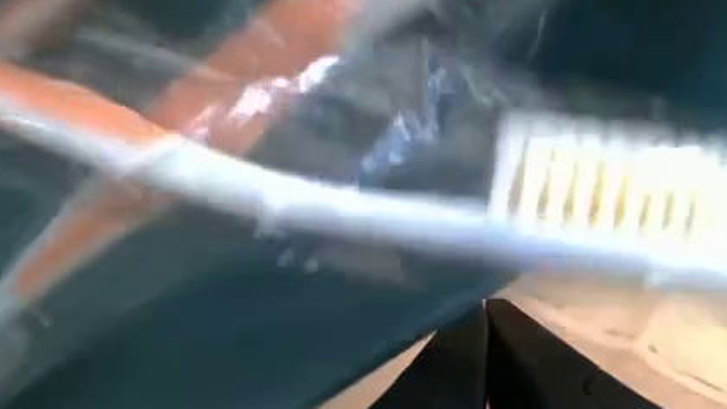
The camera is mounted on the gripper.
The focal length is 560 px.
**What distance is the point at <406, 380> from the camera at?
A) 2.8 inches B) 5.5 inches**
A

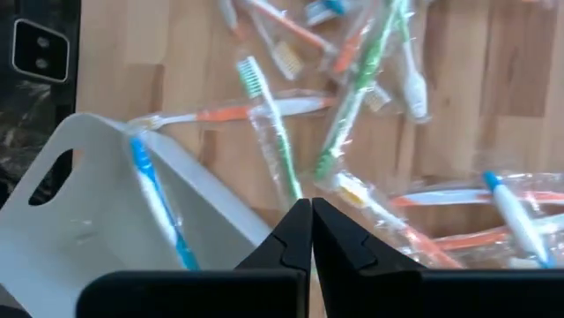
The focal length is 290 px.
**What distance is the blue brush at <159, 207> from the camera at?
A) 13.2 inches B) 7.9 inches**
B

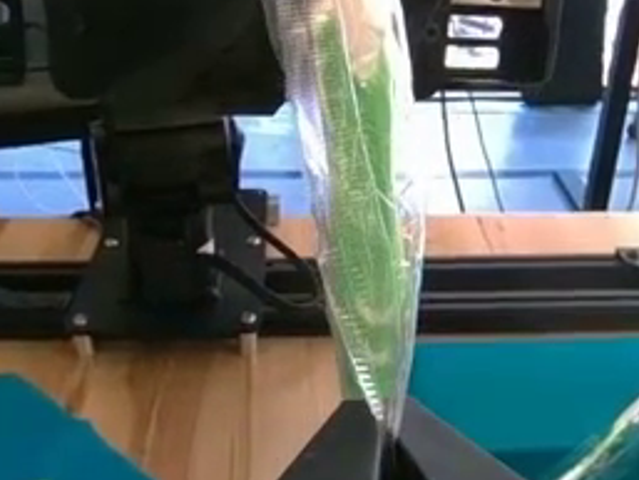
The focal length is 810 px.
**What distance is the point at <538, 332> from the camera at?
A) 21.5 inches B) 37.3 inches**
A

